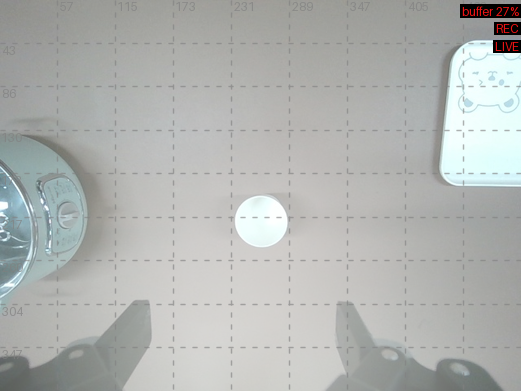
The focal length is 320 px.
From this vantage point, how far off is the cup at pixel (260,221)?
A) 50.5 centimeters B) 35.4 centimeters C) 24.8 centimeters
A) 50.5 centimeters
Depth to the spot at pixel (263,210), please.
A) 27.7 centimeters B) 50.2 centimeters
B) 50.2 centimeters
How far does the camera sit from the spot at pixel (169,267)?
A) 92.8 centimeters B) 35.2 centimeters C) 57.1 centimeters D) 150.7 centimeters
C) 57.1 centimeters
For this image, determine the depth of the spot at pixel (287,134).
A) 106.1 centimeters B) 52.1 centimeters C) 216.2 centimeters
B) 52.1 centimeters
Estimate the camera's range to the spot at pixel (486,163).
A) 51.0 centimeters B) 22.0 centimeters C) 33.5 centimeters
A) 51.0 centimeters
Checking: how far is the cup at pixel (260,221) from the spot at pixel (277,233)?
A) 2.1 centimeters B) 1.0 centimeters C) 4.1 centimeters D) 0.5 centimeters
C) 4.1 centimeters
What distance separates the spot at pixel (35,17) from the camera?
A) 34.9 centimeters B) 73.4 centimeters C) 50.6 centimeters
C) 50.6 centimeters
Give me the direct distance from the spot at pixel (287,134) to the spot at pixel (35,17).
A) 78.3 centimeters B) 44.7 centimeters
B) 44.7 centimeters
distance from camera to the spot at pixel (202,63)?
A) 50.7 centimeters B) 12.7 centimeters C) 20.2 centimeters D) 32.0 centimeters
A) 50.7 centimeters
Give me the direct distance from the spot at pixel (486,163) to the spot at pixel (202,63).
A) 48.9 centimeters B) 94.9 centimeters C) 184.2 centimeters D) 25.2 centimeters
A) 48.9 centimeters
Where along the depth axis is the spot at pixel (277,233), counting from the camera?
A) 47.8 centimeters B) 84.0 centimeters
A) 47.8 centimeters
